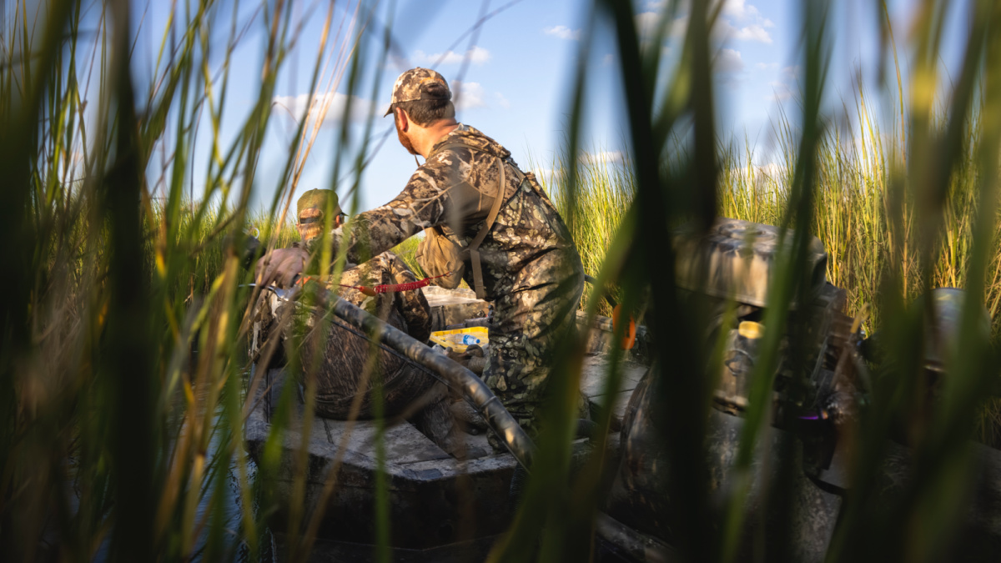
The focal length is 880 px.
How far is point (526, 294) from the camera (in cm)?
282.2
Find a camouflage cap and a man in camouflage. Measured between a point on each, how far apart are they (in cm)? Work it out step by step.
Camouflage cap: at (415, 87), depth ≈ 277.8 cm
Man in camouflage: at (504, 252), depth ≈ 280.8 cm
Gap across the image ≈ 58.9 cm
Depth gap = 280.8 - 277.8 = 3.0 cm
Distance = √(gap across the image² + depth gap²) = √(58.9² + 3.0²) = 59.0 cm
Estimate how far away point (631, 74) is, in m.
0.829
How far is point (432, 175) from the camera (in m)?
2.591
